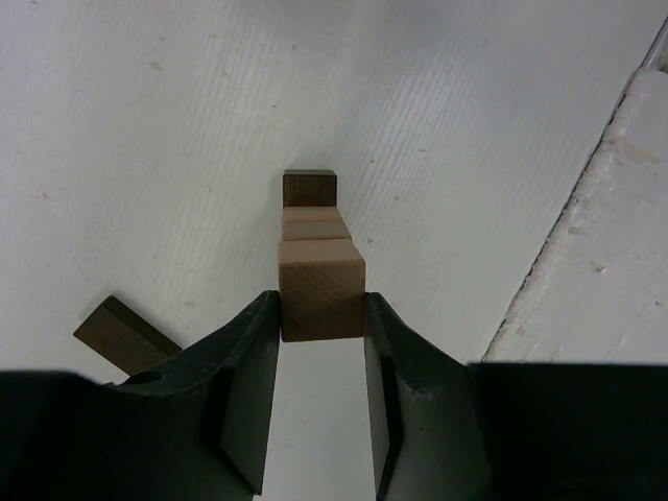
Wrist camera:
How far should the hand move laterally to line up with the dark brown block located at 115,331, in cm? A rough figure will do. 13 cm to the left
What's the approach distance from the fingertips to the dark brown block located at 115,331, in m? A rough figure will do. around 0.05 m
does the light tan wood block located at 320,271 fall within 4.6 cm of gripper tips yes
